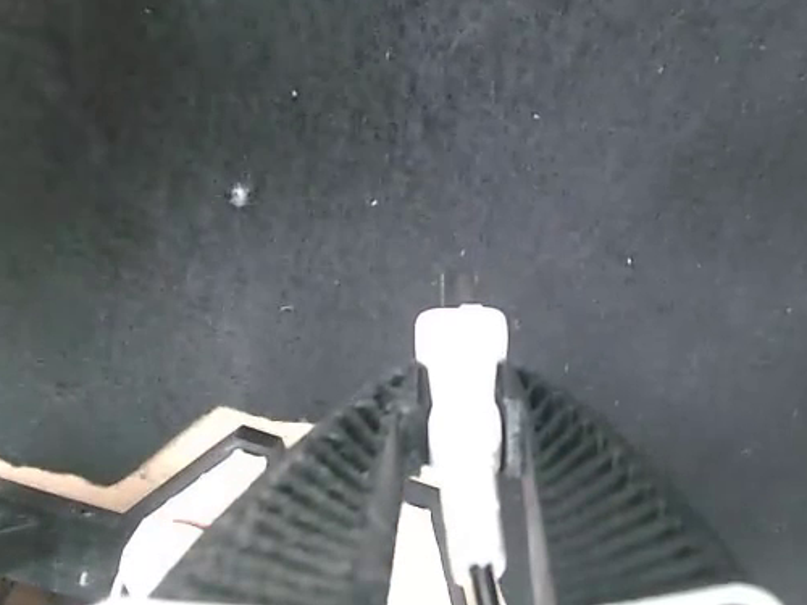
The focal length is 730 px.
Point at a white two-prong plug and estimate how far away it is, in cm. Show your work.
Pixel: (462, 399)
Edge pixels: (428, 447), (501, 447)
Size in pixels = 501 - 428 = 73 px
True size ≈ 1.2 cm
Depth = focal length × true size / size in pixels = 730 × 1.2 / 73 = 12.0 cm
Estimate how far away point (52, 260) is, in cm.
20.2
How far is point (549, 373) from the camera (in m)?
0.21
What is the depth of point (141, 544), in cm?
23.6
